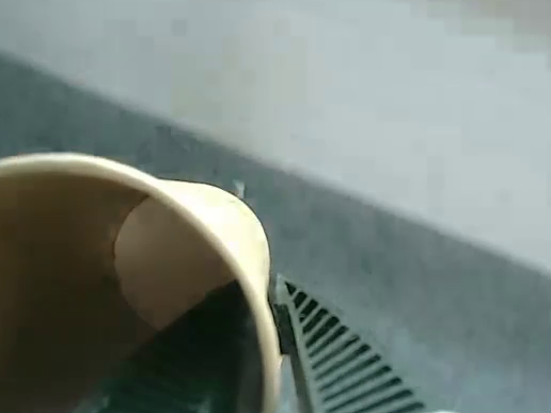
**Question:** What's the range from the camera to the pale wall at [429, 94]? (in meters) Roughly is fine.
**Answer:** Roughly 0.34 m.

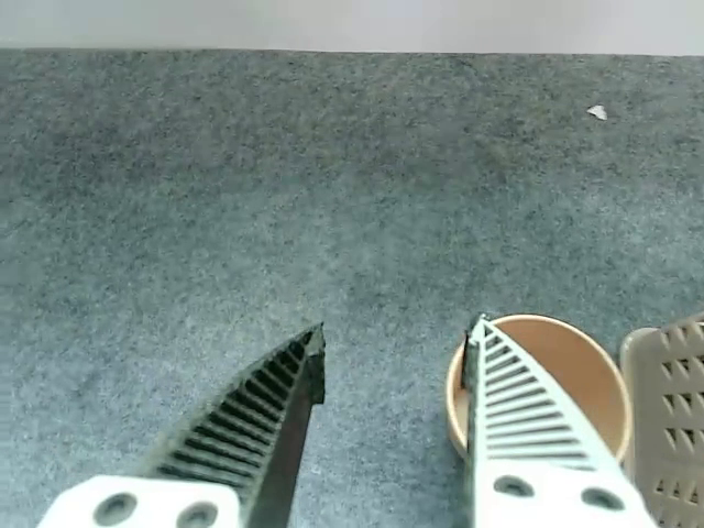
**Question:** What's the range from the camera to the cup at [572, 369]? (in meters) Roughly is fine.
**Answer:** Roughly 0.23 m.

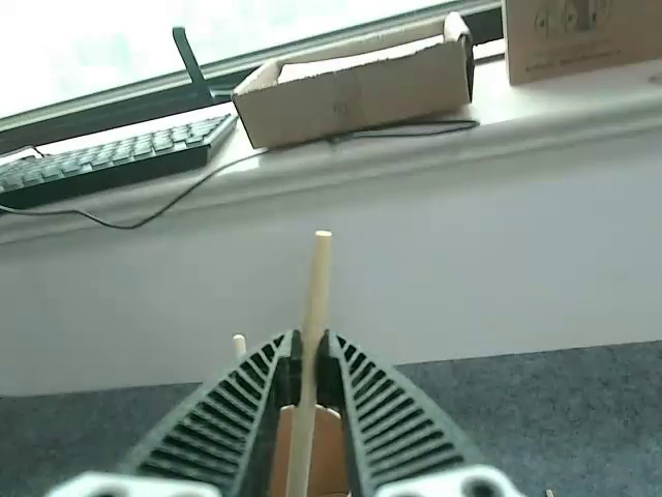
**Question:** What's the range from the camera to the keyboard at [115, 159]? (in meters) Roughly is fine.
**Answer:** Roughly 0.44 m.

